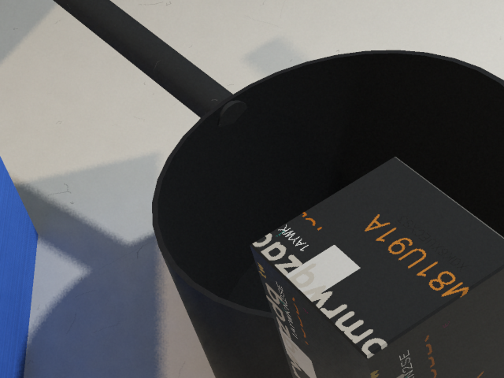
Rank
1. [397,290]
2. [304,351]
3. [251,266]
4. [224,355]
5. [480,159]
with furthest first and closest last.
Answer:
[251,266], [480,159], [224,355], [304,351], [397,290]

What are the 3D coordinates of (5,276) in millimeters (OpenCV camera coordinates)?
(-147, 52, 718)

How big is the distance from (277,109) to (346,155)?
0.058 meters

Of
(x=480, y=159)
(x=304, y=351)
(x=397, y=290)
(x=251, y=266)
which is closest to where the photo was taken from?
(x=397, y=290)

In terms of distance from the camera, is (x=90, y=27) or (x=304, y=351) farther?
(x=90, y=27)

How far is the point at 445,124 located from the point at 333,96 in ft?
0.215

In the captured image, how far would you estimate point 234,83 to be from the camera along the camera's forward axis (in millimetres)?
882

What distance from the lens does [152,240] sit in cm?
77.4

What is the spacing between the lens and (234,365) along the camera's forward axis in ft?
1.950

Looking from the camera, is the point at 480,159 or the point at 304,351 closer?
the point at 304,351

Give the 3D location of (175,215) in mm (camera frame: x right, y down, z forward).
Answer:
(-41, 14, 645)

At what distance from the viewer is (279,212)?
73.0cm

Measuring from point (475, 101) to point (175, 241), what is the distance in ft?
0.588

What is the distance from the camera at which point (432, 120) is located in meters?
0.688

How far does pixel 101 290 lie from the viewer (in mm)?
751

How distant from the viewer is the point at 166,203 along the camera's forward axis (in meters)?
0.634

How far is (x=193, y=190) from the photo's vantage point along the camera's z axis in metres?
0.666

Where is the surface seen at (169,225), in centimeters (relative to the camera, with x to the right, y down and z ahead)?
(-4.3, 1.9, 63.4)

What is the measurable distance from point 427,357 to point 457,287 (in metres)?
0.026

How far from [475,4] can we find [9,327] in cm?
41.6

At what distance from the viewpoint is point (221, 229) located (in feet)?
2.291

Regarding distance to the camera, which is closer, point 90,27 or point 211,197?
point 211,197

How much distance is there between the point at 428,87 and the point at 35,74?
0.390m
